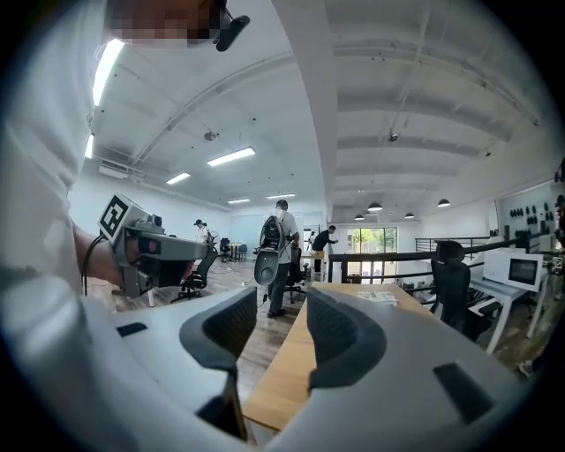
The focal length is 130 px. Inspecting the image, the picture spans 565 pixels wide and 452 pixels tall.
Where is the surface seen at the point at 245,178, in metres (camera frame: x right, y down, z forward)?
(-1.475, -1.833, 5.206)

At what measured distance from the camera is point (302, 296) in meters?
2.52

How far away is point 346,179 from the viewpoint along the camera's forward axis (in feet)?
15.91

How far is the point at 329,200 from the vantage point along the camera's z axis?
330.9 cm

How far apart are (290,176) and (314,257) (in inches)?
133.41

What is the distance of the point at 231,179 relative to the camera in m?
5.18

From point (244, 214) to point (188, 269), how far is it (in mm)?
6486

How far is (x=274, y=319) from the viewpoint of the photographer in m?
1.69

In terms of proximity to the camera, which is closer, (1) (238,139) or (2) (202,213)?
(1) (238,139)

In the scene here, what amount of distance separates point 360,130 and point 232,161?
3.78 m

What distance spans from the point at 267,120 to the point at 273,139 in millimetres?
648

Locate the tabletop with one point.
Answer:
[290, 372]

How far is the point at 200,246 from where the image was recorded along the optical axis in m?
0.18

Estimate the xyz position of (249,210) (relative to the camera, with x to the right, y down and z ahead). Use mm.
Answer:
(-1565, -623, 6295)

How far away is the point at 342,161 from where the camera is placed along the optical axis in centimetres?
384.1

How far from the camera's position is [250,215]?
20.793ft

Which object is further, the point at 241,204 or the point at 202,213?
the point at 241,204

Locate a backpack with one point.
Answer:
[277, 237]

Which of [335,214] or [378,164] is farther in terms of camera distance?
[335,214]
